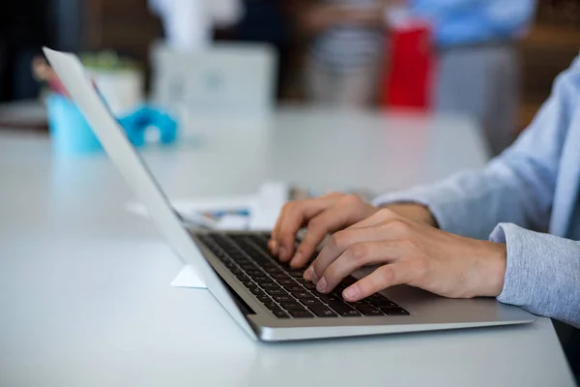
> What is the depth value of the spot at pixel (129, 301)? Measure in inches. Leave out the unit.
33.4
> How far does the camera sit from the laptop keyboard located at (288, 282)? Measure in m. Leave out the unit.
0.861
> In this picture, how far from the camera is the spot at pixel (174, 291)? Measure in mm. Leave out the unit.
869
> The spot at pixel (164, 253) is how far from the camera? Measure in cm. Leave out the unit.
96.6
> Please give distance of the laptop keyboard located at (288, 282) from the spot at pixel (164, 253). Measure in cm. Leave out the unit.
14.3
